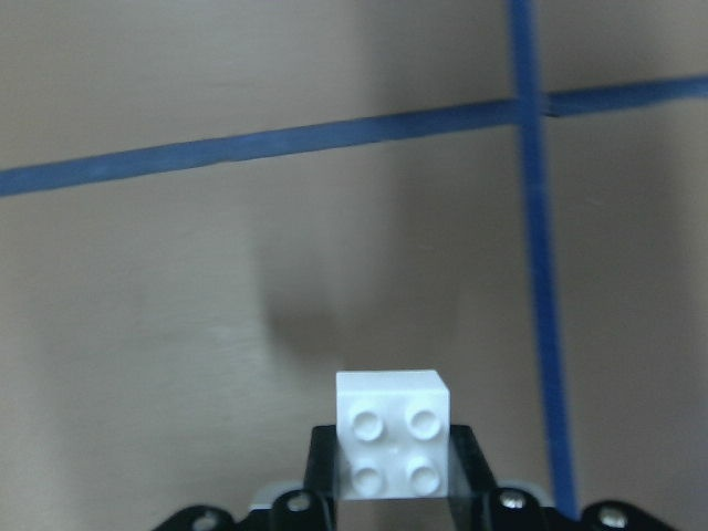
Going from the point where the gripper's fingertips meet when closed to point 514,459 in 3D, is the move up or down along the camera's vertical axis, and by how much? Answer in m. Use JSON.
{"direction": "down", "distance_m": 0.026}

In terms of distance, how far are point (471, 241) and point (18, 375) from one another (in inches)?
7.86

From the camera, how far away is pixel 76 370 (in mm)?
216

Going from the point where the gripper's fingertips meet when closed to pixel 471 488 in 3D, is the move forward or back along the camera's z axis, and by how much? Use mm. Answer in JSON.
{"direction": "back", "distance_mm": 40}

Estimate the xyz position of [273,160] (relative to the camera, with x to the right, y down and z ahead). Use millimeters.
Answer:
(-35, -43, 213)

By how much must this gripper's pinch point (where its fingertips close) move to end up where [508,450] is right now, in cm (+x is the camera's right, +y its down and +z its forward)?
(5.3, 2.2, 6.1)

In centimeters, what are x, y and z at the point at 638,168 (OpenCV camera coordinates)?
(11.9, -4.1, 21.7)

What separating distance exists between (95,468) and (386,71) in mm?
208

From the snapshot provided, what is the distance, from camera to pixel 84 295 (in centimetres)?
21.4

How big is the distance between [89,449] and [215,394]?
59 millimetres

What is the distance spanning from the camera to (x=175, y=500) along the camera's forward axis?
0.220 metres

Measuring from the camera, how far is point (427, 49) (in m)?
0.212

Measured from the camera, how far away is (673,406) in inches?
8.68

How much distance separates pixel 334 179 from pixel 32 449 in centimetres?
17.2

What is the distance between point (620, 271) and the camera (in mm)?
219

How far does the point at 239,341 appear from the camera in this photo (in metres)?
0.217

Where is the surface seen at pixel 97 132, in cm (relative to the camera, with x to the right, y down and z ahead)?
(-10.8, -5.5, 21.1)

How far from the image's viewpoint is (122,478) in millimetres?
218

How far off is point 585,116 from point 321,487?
0.182 m

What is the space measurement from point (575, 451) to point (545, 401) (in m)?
0.026

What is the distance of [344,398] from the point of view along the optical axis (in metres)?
0.143

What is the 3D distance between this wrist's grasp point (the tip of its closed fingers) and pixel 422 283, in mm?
77
